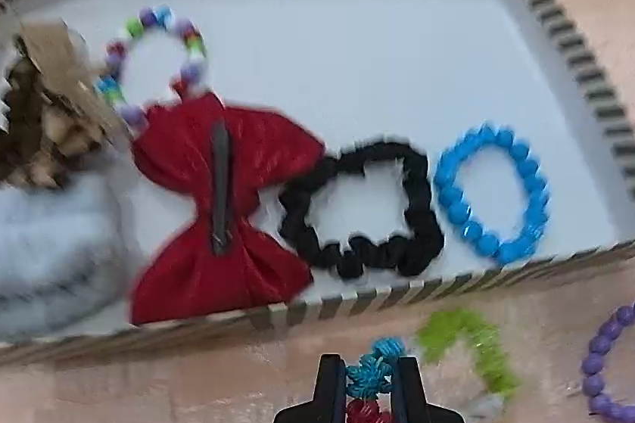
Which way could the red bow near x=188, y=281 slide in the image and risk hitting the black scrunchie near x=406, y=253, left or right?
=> right
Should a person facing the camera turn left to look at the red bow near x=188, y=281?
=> no
